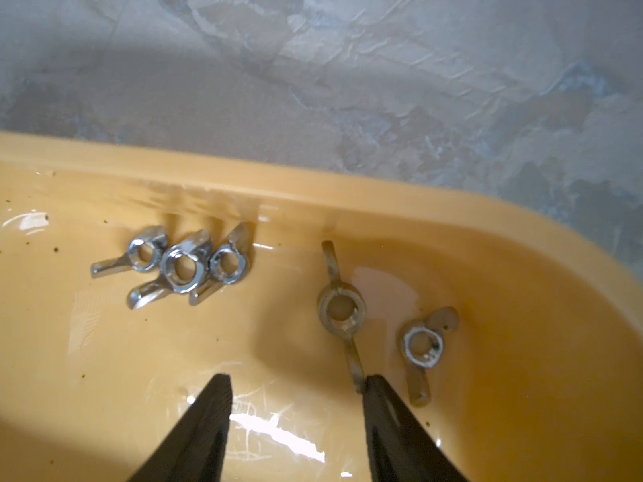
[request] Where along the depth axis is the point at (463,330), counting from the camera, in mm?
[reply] 112mm.
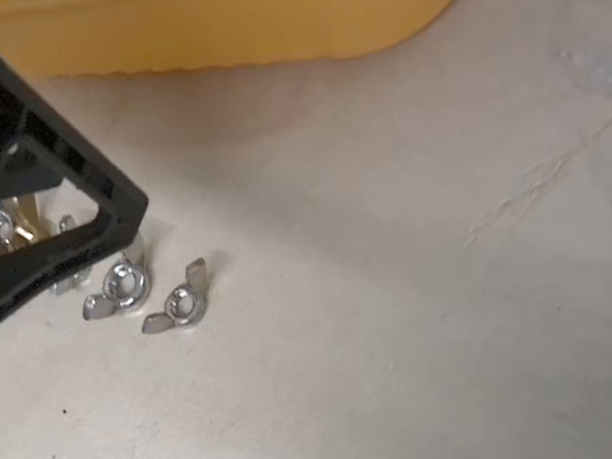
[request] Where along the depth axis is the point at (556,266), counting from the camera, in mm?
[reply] 241mm.
